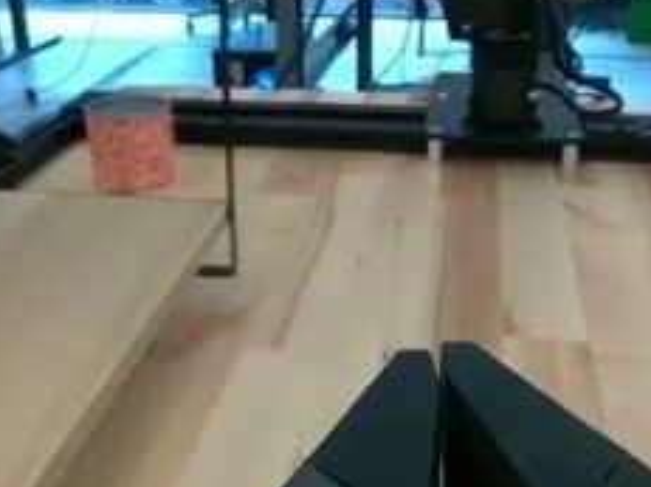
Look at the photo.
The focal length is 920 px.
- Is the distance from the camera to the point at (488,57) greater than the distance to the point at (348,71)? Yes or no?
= no
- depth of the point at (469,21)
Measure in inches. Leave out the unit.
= 27.4
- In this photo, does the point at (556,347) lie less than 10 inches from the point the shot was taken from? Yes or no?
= no
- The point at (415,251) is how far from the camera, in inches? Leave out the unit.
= 22.4
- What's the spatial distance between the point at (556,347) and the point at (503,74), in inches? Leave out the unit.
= 12.6
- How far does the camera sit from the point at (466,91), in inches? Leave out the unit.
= 32.0
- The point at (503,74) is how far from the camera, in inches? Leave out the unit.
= 28.5
